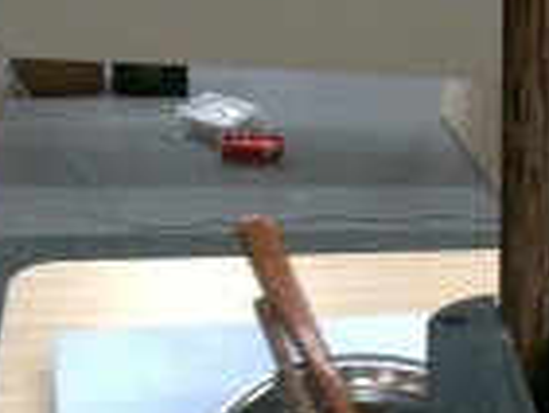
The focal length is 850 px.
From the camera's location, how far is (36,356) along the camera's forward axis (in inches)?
18.19

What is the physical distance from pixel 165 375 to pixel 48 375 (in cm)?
6.7

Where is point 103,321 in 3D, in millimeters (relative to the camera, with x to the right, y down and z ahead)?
(-91, 65, 490)

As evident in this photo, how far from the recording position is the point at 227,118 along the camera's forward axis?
7.404ft

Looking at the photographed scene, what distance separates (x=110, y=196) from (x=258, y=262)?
1602 millimetres

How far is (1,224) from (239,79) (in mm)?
1002

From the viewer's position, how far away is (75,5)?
165.7cm

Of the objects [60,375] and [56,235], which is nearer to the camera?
[60,375]

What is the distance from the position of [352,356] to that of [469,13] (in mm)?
1513

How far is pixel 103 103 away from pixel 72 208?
0.554 metres

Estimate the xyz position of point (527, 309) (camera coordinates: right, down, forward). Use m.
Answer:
(0.031, 0.013, 0.101)

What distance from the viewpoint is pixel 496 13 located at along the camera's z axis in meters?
1.756

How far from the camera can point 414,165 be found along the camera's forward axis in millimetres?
2210

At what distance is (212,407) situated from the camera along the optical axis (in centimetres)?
40.1

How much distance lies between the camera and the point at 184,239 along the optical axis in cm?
181.2

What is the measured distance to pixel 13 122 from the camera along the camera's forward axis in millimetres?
2230

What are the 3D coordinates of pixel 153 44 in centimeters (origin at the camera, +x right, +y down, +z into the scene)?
(-21.3, -29.8, 171.4)

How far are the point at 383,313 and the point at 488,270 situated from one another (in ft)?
0.304

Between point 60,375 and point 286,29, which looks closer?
point 60,375

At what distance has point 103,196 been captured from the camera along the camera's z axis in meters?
1.934
